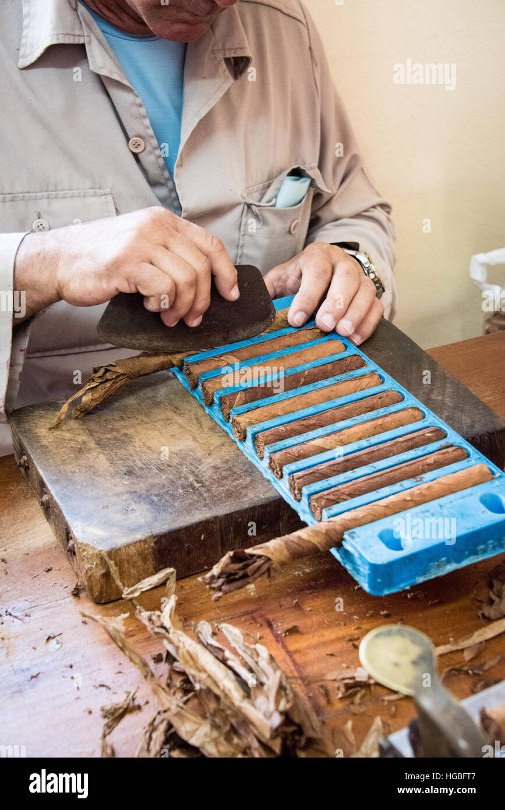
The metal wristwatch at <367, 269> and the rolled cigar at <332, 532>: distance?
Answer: About 0.380 m, straight-line.
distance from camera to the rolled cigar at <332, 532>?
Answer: Around 0.622 m.
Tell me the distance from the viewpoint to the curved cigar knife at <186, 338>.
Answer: It's roughly 0.796 m from the lens.
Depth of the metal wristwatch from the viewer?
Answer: Roughly 0.940 m.
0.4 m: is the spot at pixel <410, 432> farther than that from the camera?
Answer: Yep.
